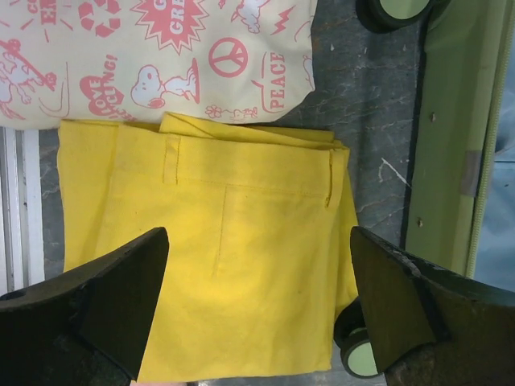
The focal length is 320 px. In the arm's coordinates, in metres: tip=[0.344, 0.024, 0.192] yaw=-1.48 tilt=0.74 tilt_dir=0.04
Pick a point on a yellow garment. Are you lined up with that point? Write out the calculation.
Yellow garment: pixel (253, 204)
Where the gripper would land if lowered straight down: (252, 192)
Offset right in the image ≈ 0.000 m
Offset up in the image ≈ -0.012 m
Image right, in the arm's axes = (cos(yaw), sin(yaw)) = (cos(-1.48), sin(-1.48)) = (0.091, -0.996)
Image up, in the arm's axes = (-sin(yaw), cos(yaw)) = (0.996, 0.091)
Move = offset right × image right + offset up × image up = 0.000 × (0.091, -0.996) + (-0.012) × (0.996, 0.091) = (-0.012, -0.001) m
Goal = tip + move = (0.344, 0.024) + (-0.012, -0.001) = (0.332, 0.023) m
Length of the move = √((-0.012)² + (-0.001)²) = 0.012 m
Lined up (within 0.02 m)? 0.012 < 0.02, so yes
